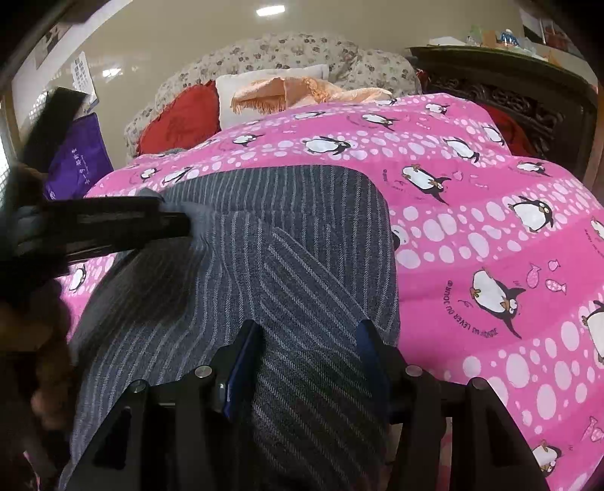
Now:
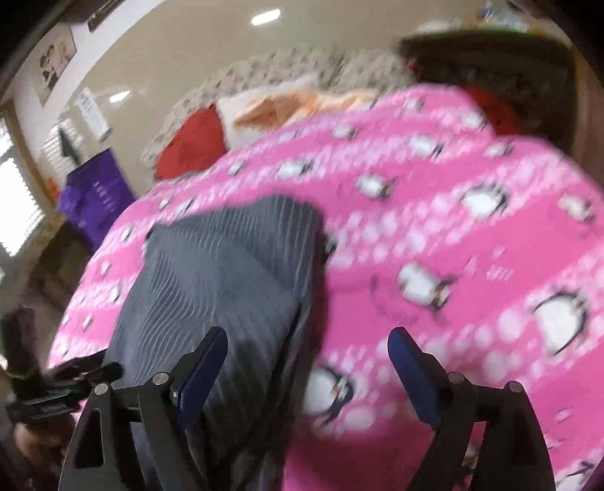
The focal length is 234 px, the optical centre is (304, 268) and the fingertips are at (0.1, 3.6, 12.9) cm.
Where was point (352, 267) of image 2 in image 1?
[420, 266]
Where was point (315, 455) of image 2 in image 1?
out of view
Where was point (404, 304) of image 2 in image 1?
[482, 312]
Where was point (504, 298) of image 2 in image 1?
[563, 310]
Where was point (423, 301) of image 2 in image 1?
[497, 309]
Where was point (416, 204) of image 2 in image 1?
[471, 206]
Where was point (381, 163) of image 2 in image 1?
[428, 156]
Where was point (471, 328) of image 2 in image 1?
[541, 339]
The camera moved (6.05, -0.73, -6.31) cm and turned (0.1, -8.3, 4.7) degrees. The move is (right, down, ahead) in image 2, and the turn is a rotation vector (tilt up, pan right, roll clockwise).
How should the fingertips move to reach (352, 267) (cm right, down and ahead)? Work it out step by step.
In image 1: (420, 266)
Lens distortion: too large to triangulate
Depth by eye: about 19.8 cm
Right of the camera = (x - centre x) * depth / focal length = (352 - 304) * 19.8 / 234 = 4.1 cm
Down from the camera = (y - centre y) * depth / focal length = (267 - 268) * 19.8 / 234 = -0.1 cm
From the fingertips = (right, down, depth) - fingertips = (4.1, -0.1, 19.8) - (0.1, 3.6, 12.9) = (4.0, -3.7, 6.9) cm
If I closed now, would that point be between the fingertips? no
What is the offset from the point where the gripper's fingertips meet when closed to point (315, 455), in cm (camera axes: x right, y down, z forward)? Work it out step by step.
In image 1: out of view, so can't triangulate
Depth by eye: about 11.3 cm
Right of the camera: about 0.7 cm
Down from the camera: about 11.8 cm
From the fingertips = (right, down, depth) - fingertips = (0.7, 11.8, 11.3) - (0.1, 3.6, 12.9) = (0.6, 8.2, -1.6) cm
If I closed now, would that point be between the fingertips? no
